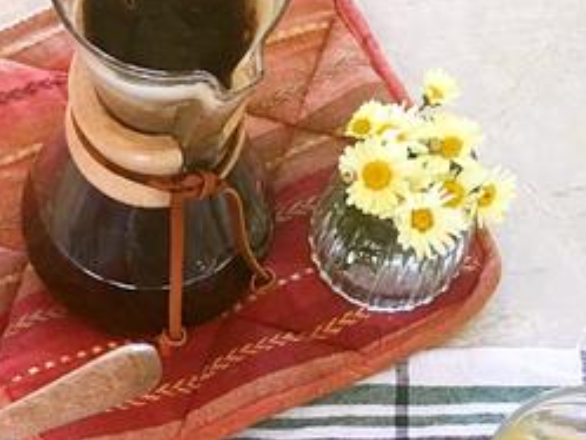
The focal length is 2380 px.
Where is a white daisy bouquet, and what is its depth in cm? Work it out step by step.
Position in the image: (422, 168)
Opposite edges: (363, 104), (474, 224)
Size in pixels = sqrt((474 - 363)**2 + (224 - 104)**2) = 163 px
True size ~ 7.4 cm
Depth = focal length * true size / size in pixels = 2380 * 7.4 / 163 = 108.0 cm
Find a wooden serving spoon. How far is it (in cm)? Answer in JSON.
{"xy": [8, 422], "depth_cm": 102.4}
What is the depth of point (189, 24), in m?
1.026
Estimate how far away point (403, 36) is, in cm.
120.4
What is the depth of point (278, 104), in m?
1.171
